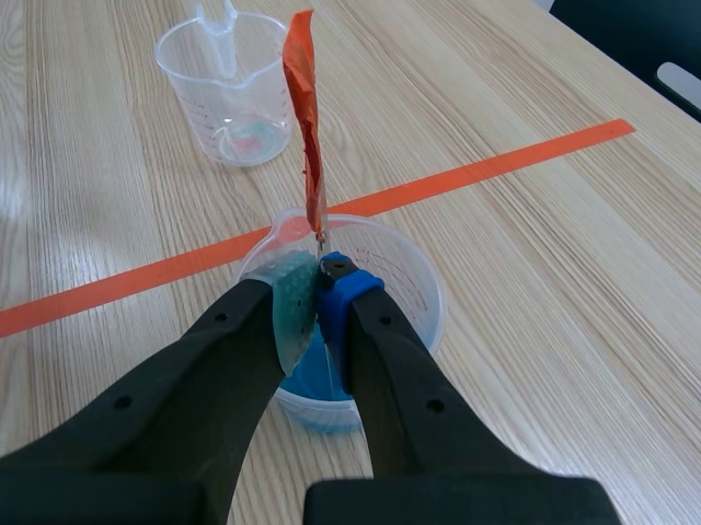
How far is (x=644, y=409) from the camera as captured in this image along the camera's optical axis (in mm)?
246

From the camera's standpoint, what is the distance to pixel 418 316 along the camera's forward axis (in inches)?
10.72

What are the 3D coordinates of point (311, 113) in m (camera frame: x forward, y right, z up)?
(0.115, -0.012, 0.040)

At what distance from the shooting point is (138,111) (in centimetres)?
38.7

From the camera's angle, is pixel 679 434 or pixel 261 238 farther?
pixel 261 238

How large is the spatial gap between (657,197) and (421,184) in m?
0.190

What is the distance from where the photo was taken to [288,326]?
0.362ft

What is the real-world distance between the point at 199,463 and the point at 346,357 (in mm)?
42

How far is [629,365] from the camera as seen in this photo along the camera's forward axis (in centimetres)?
26.1

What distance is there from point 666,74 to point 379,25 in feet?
1.271

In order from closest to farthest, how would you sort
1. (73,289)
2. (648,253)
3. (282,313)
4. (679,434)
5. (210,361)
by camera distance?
(210,361), (282,313), (679,434), (73,289), (648,253)

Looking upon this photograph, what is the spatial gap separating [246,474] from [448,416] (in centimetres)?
19.6

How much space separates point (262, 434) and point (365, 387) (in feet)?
0.554

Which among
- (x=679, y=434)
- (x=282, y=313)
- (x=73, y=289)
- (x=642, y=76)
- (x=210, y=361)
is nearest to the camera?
(x=210, y=361)

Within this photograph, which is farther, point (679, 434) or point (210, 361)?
point (679, 434)

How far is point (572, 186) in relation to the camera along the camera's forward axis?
34.4cm

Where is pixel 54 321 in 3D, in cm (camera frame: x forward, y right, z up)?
(27.1, -19.4, -3.9)

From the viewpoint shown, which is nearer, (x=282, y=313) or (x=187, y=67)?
(x=282, y=313)

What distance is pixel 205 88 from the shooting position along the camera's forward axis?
271mm

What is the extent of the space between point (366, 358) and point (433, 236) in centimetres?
23.4

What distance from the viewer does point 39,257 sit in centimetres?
29.7

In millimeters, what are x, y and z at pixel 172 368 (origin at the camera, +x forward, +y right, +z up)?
(73, -32, -18)

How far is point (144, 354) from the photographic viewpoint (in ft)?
0.853
